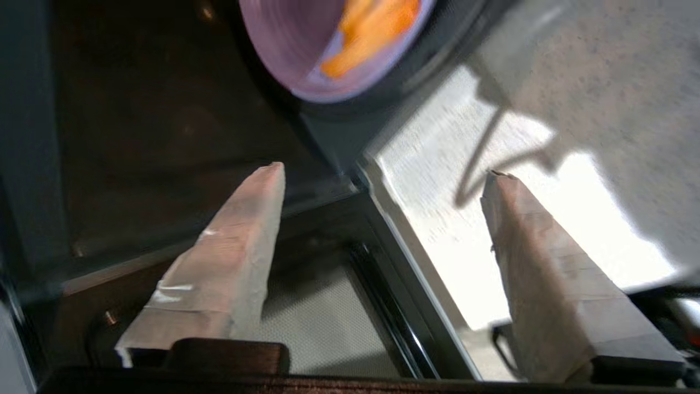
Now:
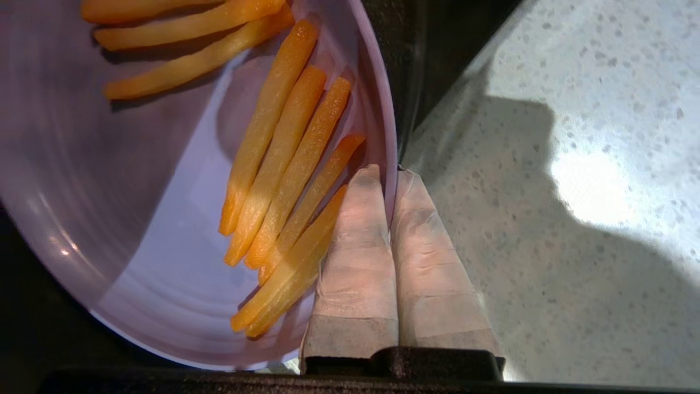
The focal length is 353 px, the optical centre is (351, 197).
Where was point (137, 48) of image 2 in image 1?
out of view
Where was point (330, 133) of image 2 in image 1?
out of view
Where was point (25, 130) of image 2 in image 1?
out of view
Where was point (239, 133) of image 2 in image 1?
out of view
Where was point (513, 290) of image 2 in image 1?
[583, 126]
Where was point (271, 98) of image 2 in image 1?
out of view
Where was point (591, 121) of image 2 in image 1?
out of view
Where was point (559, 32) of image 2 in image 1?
out of view
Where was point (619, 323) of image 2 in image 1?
[675, 156]
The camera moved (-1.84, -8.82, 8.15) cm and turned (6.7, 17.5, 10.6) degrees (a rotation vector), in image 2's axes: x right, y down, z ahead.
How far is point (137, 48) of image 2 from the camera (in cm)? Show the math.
Match in image 1: out of view, so can't triangulate
Depth by eye ≈ 17.5 cm
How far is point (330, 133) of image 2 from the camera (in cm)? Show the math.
Match in image 1: out of view, so can't triangulate
Depth by eye ≈ 15.5 cm
